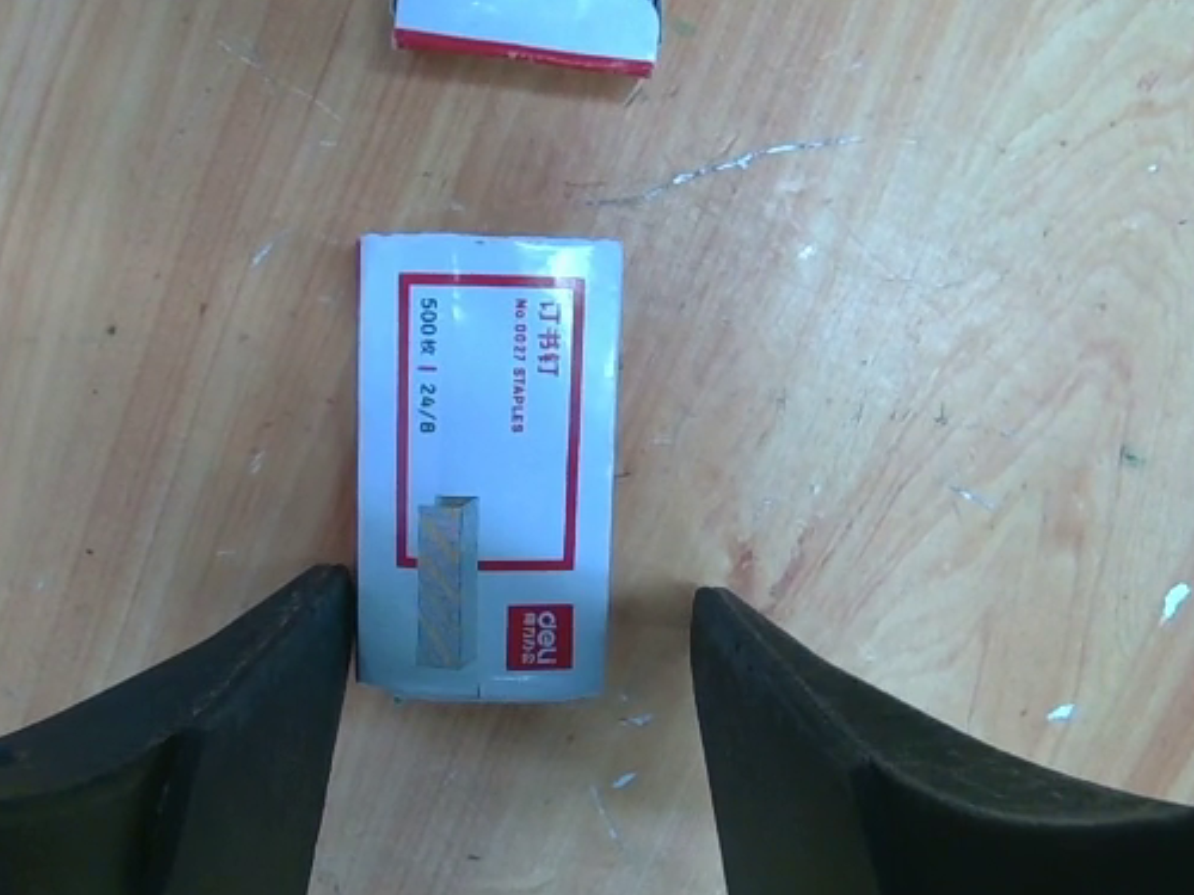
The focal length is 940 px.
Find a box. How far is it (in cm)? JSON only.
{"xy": [490, 332], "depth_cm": 13.2}
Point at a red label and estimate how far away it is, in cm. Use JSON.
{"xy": [538, 628], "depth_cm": 13.9}
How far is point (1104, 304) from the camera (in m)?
0.148
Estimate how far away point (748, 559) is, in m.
0.153
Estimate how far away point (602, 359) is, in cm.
13.4
